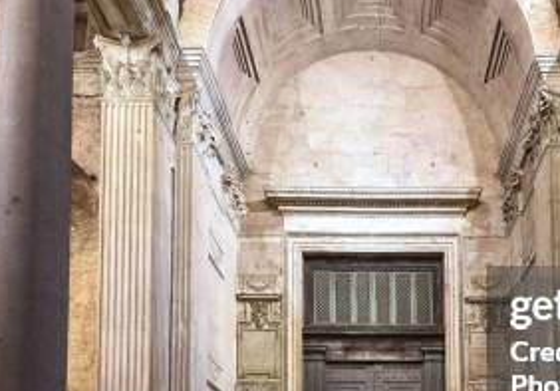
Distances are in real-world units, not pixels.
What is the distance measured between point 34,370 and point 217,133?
31.0ft

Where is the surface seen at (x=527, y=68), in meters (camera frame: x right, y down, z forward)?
(3.23, -1.67, 16.43)

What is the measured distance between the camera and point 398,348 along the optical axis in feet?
68.1

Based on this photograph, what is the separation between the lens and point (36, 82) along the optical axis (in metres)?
8.84

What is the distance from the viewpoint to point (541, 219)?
16457mm

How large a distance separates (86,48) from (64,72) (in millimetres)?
7324

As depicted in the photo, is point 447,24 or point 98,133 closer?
point 98,133

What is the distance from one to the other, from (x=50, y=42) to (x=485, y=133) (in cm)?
1293

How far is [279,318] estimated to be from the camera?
66.9ft

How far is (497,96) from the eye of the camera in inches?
772

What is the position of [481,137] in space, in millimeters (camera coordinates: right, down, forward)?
(3354, -960, 20949)

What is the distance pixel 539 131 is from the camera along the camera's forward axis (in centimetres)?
1622

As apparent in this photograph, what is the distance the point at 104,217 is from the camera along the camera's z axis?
543 inches

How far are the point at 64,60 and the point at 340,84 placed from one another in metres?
12.4

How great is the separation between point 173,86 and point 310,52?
5.93m

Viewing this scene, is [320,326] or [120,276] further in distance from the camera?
[320,326]

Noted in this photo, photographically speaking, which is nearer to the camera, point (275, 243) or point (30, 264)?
point (30, 264)

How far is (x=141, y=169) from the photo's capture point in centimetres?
1394

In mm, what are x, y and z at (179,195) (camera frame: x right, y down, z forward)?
(-1203, 0, 15435)

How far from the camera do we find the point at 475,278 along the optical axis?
20390 mm

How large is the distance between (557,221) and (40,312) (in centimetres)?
850

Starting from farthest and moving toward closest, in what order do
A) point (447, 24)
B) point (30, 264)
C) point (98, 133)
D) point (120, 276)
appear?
point (447, 24) → point (98, 133) → point (120, 276) → point (30, 264)

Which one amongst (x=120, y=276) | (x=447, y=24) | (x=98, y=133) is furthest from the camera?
(x=447, y=24)
